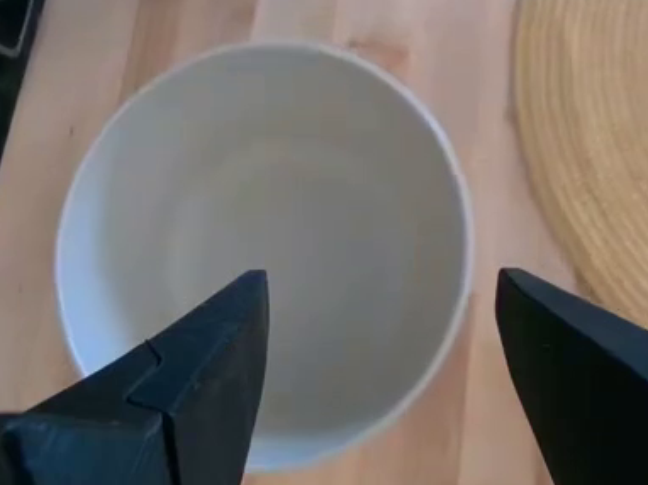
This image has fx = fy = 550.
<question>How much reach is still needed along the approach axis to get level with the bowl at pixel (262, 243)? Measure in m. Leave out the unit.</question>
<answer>0.159</answer>
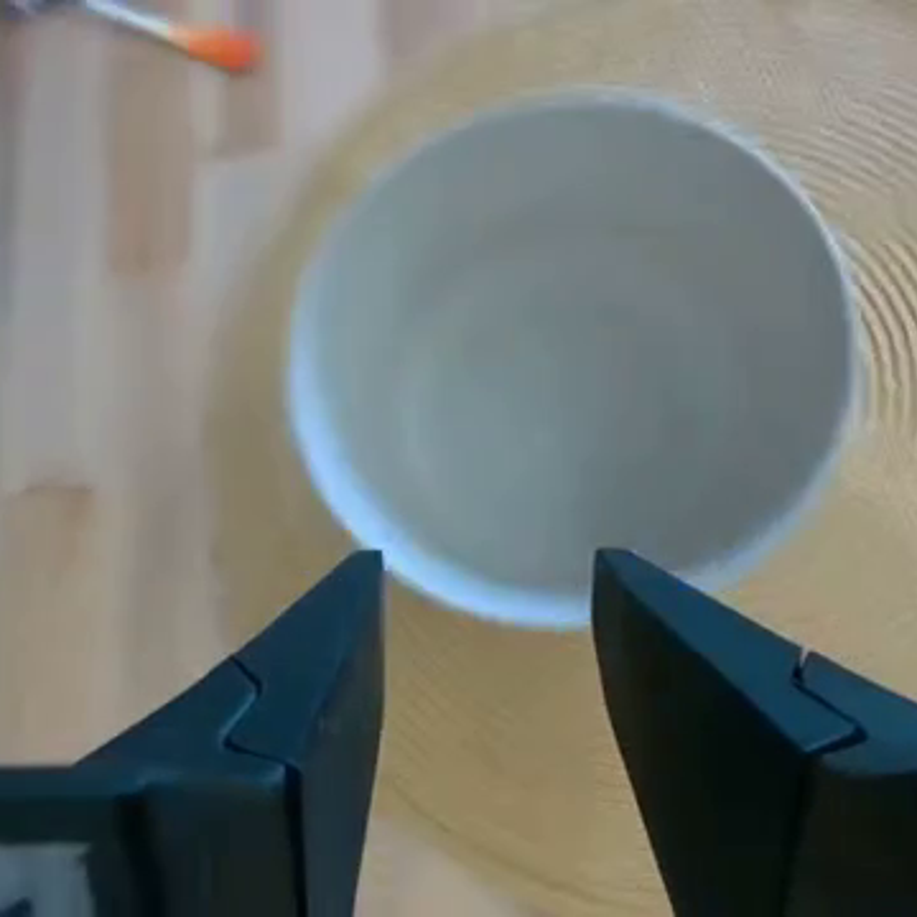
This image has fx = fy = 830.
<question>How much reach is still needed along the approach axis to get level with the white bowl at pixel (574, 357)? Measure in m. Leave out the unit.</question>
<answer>0.206</answer>
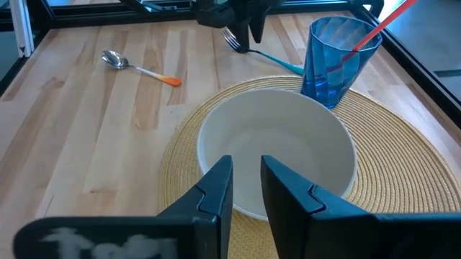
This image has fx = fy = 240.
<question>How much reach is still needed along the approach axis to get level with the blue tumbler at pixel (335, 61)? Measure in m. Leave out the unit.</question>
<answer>0.211</answer>
